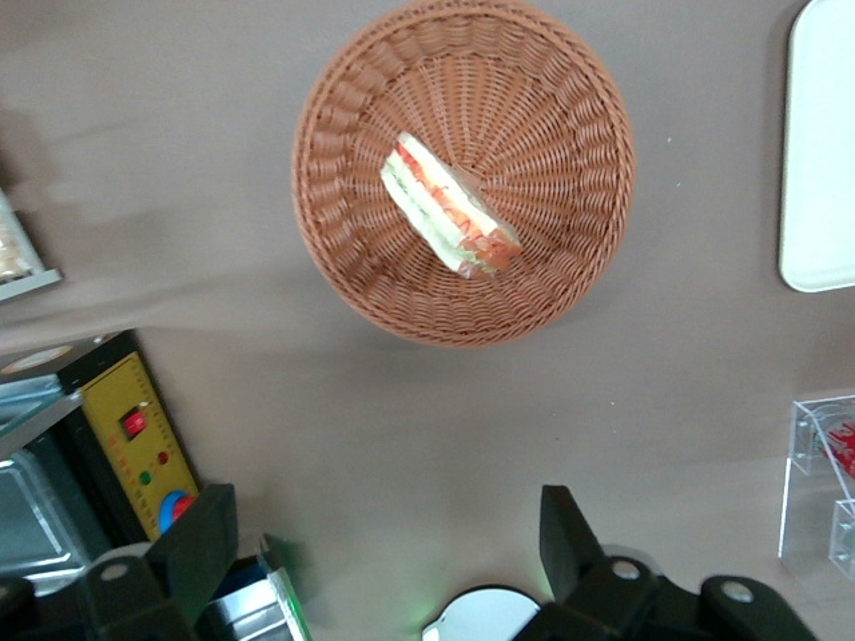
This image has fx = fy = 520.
Q: The sandwich at [448, 215]: nearer than 36 cm to the end effector's fingertips?
A: Yep.
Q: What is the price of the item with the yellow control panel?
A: The photo does not show this.
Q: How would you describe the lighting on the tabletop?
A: Fairly even, with soft shadows.
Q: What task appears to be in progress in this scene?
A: A robot appears to be picking up or placing a wrapped sandwich in a wicker basket.
